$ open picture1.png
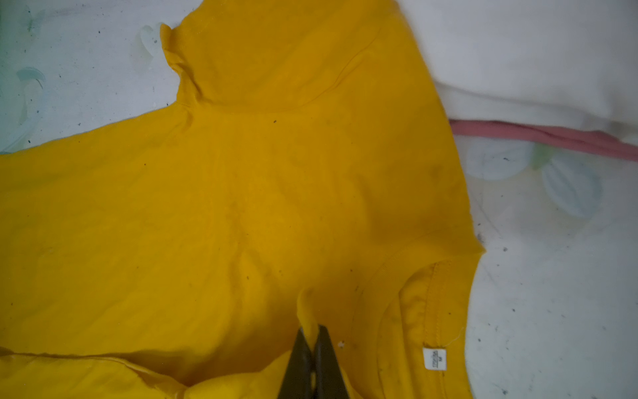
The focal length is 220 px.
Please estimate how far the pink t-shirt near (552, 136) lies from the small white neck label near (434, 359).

roughly 0.166 m

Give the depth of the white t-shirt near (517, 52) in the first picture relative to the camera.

roughly 0.126 m

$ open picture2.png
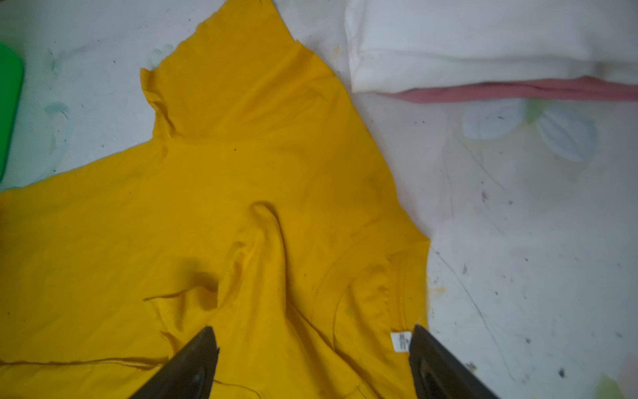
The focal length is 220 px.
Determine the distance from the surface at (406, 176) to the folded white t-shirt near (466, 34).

roughly 0.092 m

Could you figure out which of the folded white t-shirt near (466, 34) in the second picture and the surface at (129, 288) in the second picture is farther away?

the surface at (129, 288) in the second picture

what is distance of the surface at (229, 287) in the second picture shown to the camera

roughly 0.212 m

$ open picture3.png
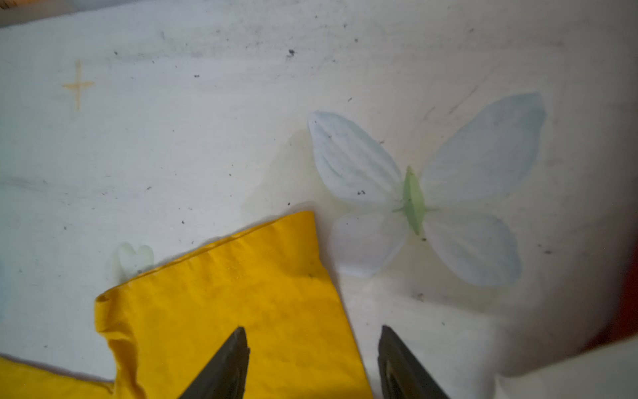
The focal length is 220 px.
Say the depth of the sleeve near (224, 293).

roughly 0.137 m

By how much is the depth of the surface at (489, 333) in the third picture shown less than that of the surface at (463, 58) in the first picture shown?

0.031 m

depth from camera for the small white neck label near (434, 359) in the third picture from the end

roughly 0.164 m

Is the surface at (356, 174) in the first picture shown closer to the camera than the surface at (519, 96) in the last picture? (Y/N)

N

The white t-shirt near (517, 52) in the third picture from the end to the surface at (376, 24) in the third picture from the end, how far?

roughly 0.082 m

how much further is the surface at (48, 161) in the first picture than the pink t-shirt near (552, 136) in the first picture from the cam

roughly 0.111 m

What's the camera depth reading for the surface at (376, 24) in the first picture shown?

roughly 0.145 m

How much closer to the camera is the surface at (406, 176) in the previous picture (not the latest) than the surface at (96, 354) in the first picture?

0.052 m

